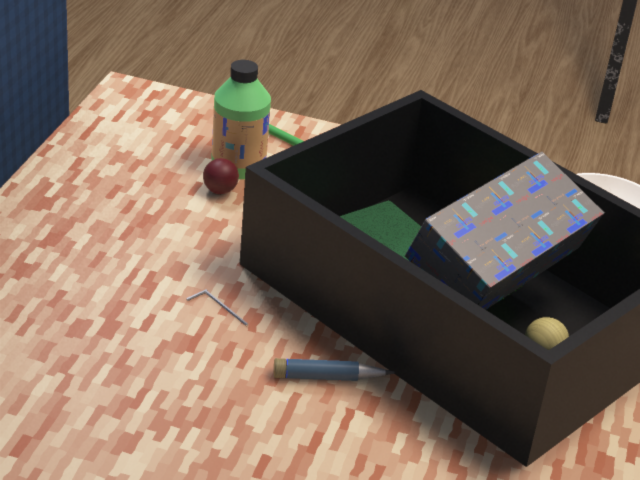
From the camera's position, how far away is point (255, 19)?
3635 mm

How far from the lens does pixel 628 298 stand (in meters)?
1.219

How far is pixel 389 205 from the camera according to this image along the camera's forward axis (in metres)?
1.468

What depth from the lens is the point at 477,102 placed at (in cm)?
337.0

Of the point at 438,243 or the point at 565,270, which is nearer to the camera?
the point at 438,243

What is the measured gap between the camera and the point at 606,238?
1.368 metres

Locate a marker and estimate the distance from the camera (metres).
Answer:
(325, 369), 1.264 metres

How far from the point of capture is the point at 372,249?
1247 mm

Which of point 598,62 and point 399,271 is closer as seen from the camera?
point 399,271

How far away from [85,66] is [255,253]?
207.8 cm

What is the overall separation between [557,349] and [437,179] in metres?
0.402

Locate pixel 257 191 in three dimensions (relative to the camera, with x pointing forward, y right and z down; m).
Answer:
(1.342, -0.062, -0.048)

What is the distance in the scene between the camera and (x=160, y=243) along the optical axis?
1.429m

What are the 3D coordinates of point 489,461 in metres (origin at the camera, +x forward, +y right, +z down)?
(1.206, 0.150, 0.196)

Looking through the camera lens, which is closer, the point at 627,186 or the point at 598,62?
the point at 627,186

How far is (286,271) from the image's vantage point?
135.6 cm

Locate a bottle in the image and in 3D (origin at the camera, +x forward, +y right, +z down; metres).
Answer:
[241, 117], at (1.493, -0.086, -0.134)

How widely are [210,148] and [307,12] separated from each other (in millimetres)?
2170

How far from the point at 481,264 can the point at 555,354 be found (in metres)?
0.130
